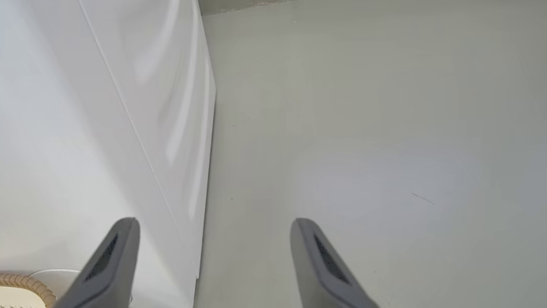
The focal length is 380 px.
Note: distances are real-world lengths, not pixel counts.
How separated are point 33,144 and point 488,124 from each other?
616 millimetres

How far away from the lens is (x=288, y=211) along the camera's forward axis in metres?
0.532

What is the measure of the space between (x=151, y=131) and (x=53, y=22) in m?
0.145

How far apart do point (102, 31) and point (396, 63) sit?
623mm

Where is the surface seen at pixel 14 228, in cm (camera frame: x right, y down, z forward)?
(-21.1, 5.9, 27.6)

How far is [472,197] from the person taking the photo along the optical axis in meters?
0.531

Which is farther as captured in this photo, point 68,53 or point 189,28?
point 189,28

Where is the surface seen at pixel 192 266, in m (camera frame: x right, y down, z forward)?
(-0.091, 0.128, 0.415)

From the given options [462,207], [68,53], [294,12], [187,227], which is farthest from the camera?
[294,12]

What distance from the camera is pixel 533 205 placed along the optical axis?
1.687ft

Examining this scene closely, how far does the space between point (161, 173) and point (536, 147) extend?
0.519 m

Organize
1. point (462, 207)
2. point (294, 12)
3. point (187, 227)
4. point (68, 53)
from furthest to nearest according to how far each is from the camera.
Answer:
point (294, 12) → point (462, 207) → point (187, 227) → point (68, 53)

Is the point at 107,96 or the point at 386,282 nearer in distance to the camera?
the point at 107,96

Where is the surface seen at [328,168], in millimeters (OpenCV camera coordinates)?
(79, 23, 589)

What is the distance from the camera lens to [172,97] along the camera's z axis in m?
0.404

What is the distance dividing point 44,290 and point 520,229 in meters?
0.528

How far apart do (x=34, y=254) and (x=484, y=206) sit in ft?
1.706

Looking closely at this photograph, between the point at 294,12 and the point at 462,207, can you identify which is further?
the point at 294,12

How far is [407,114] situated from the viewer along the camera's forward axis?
658 mm

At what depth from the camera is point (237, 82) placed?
2.539 feet

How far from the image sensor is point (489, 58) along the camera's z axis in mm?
747

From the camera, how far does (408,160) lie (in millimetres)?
587

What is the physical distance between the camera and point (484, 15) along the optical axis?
852 mm
